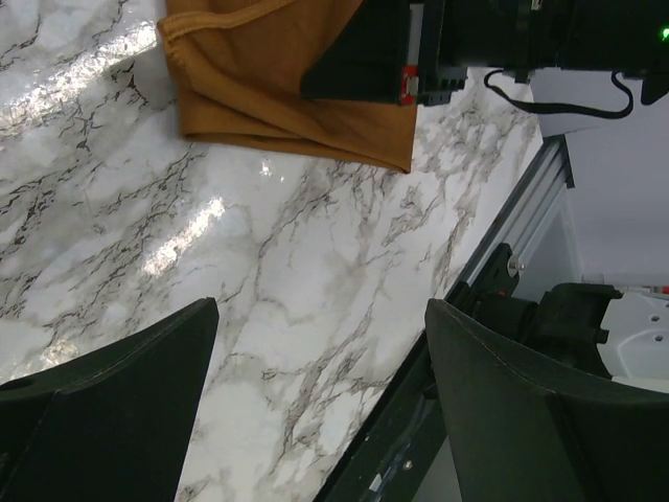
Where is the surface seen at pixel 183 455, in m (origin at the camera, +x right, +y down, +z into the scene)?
(-0.046, 0.059, 0.120)

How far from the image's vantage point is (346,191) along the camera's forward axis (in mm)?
329

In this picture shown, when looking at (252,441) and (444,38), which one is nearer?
(444,38)

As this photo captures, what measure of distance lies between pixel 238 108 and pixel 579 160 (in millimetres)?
555

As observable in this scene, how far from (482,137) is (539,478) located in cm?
44.4

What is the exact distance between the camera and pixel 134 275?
228 millimetres

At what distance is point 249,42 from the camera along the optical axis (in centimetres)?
25.3

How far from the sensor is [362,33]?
0.801ft

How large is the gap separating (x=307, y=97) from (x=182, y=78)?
85 mm

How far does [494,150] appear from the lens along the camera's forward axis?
1.577 feet

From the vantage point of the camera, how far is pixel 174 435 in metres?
0.11

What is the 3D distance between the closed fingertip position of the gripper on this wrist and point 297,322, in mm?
167

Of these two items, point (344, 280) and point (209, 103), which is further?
point (344, 280)

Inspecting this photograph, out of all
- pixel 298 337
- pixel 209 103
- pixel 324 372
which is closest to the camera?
pixel 209 103

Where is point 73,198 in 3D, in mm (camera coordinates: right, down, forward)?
(-133, -29, 205)

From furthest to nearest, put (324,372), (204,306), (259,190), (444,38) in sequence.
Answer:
(324,372) → (259,190) → (444,38) → (204,306)

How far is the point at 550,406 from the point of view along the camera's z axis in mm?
64

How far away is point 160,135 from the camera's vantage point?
0.23 m

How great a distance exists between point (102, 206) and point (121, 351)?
5.85 inches

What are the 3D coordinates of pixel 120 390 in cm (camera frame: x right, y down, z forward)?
(-4.6, 2.8, 8.5)

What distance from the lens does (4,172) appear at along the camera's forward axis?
0.18 metres

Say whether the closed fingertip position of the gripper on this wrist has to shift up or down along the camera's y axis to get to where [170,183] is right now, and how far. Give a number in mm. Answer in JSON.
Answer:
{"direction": "up", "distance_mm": 61}

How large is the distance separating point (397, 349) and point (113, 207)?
0.28 metres

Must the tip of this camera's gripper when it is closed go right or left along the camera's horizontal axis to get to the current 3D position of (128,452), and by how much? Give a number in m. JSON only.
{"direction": "left", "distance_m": 0.039}

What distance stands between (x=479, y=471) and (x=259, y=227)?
0.702ft

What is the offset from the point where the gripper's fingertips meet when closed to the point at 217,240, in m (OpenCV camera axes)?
(-0.069, -0.029, 0.110)

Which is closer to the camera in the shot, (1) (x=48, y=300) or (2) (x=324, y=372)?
(1) (x=48, y=300)
